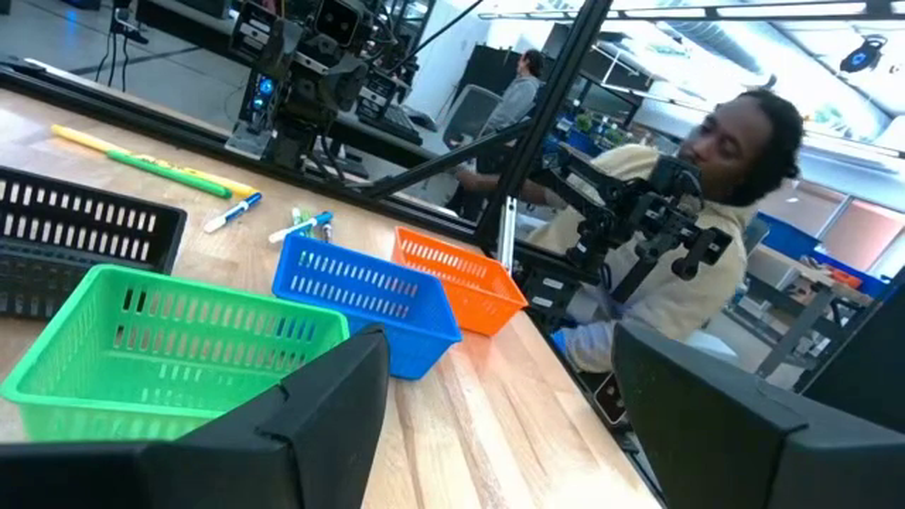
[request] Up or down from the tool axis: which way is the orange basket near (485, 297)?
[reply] down
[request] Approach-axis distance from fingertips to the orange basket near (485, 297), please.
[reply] 35.0 centimetres
